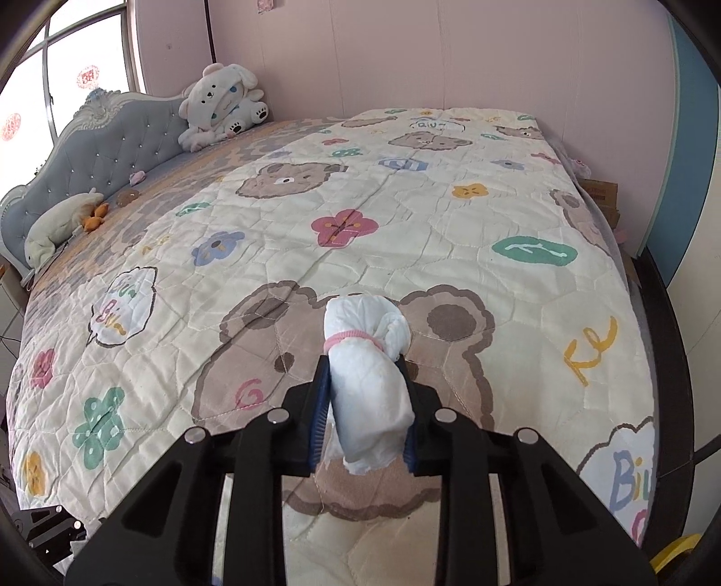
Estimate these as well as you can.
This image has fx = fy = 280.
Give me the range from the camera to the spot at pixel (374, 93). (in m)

1.227 m

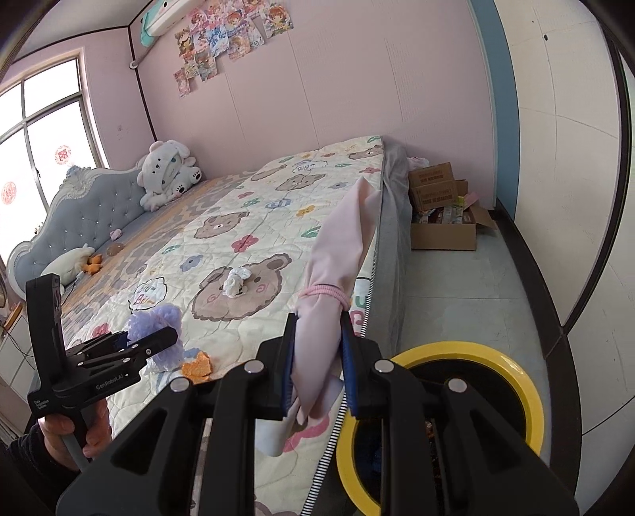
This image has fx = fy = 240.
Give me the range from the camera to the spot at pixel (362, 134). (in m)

1.454 m

